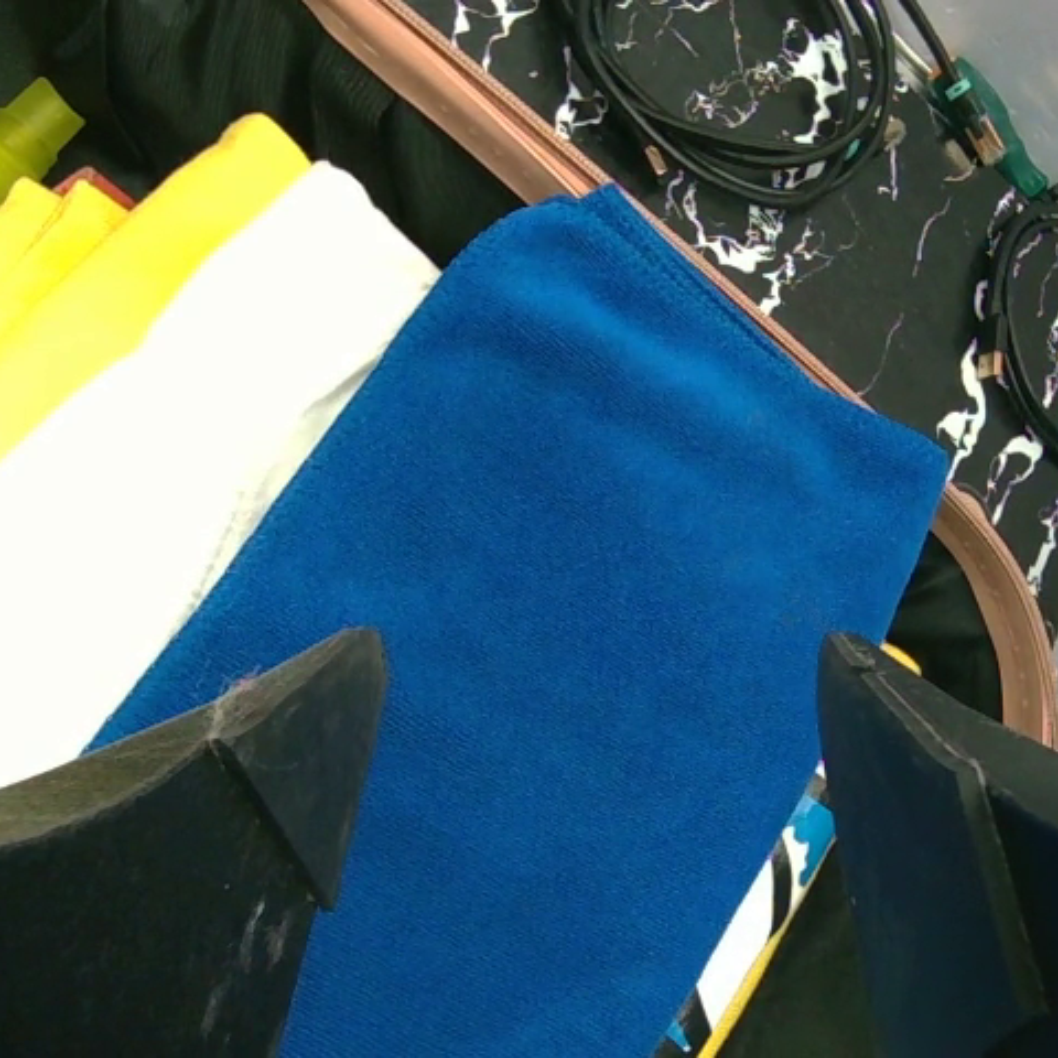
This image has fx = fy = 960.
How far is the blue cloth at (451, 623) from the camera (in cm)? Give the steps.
Real size ≈ 14.5 cm
Endpoints: (282, 497), (761, 855)
Size in the image = √((761 - 282)² + (855 - 497)²) = 598 px
Depth = focal length · real size / size in the image = 960 · 14.5 / 598 = 23.3 cm
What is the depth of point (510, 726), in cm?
22.9
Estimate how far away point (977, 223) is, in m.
0.49
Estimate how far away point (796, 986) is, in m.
0.31
